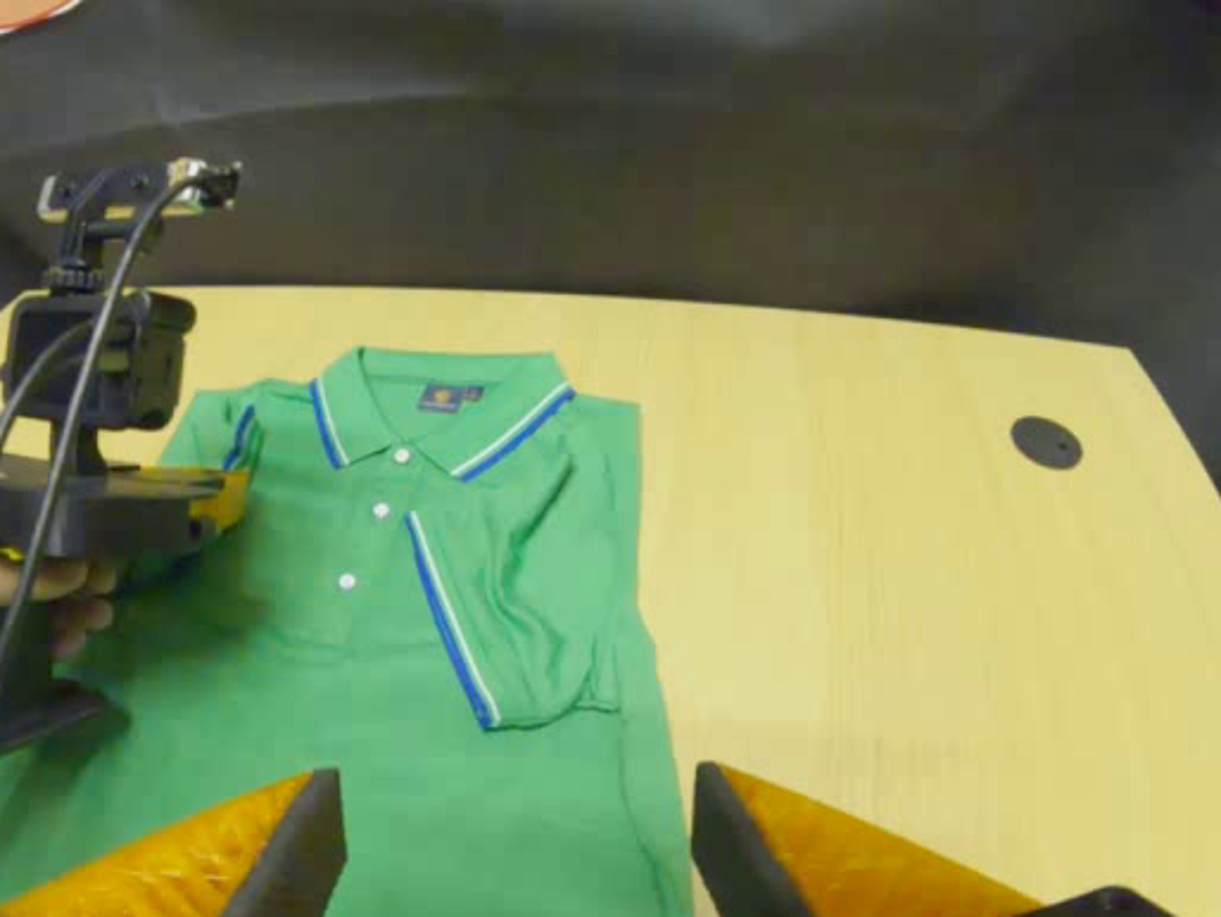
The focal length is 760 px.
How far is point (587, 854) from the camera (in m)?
0.271
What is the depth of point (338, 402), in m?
0.511
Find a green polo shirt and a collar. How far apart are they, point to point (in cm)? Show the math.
Green polo shirt: at (393, 640), depth: about 36.4 cm
Collar: at (371, 419), depth: about 49.6 cm
Offset in the image plane: about 13.5 cm
Depth offset = 49.6 - 36.4 = 13.2 cm
Distance = sqrt(offset in the image plane^2 + depth offset^2) = sqrt(13.5^2 + 13.2^2) = 18.9 cm
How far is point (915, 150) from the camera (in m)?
0.447
